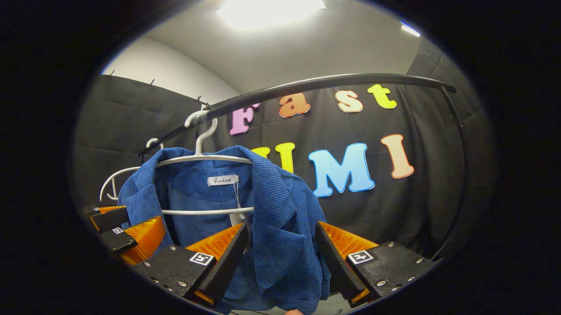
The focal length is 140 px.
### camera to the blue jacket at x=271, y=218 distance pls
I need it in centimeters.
~18.6 centimeters

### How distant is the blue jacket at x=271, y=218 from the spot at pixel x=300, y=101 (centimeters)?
~97.9 centimeters

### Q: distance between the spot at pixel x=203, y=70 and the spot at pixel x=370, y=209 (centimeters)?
~295.3 centimeters

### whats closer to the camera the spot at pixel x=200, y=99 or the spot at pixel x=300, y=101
the spot at pixel x=300, y=101

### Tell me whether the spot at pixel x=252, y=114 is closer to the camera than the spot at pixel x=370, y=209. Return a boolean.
false

